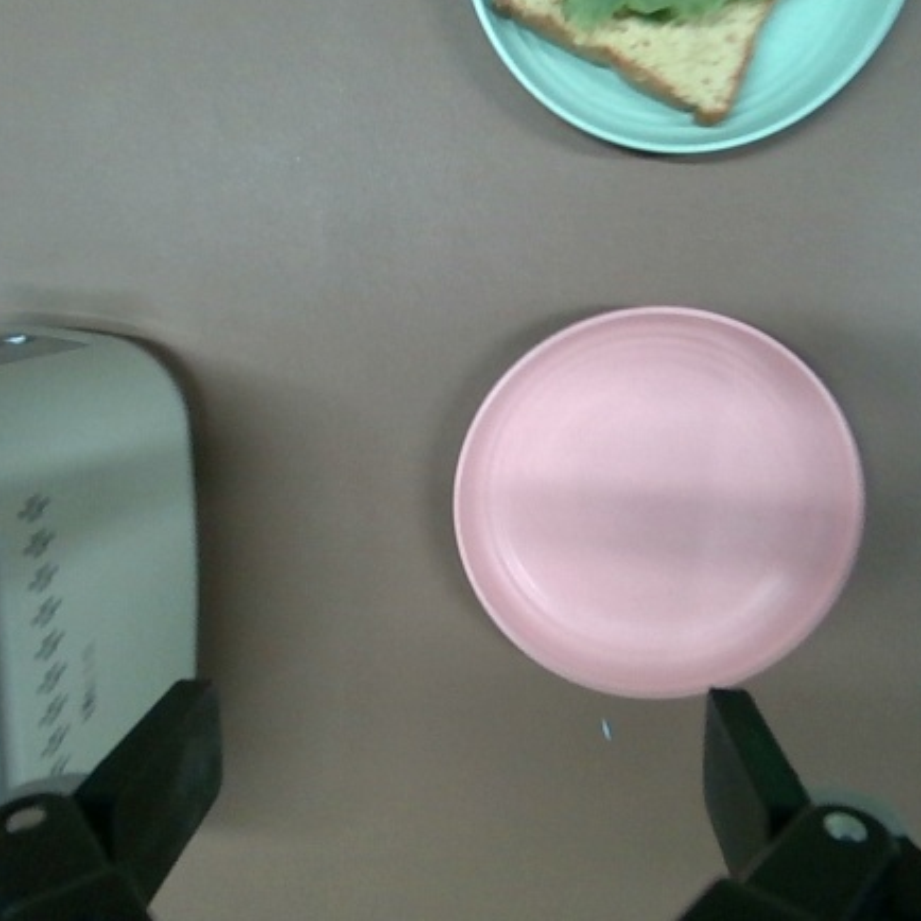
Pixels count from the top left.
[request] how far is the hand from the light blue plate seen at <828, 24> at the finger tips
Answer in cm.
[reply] Close to 35.2cm.
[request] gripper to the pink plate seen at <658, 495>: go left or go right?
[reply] Right!
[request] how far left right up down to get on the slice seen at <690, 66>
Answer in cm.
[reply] Translate 8.8cm right and 20.1cm up.
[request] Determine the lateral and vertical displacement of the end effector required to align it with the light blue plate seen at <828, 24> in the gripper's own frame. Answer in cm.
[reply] The sideways and vertical offset from the gripper's axis to the light blue plate seen at <828, 24> is 15.2cm right and 22.3cm up.
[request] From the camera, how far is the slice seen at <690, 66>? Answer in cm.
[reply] Somewhere near 36.5cm.
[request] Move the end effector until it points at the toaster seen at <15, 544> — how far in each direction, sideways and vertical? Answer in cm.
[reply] Needs 16.2cm left and 1.0cm up to point at the toaster seen at <15, 544>.
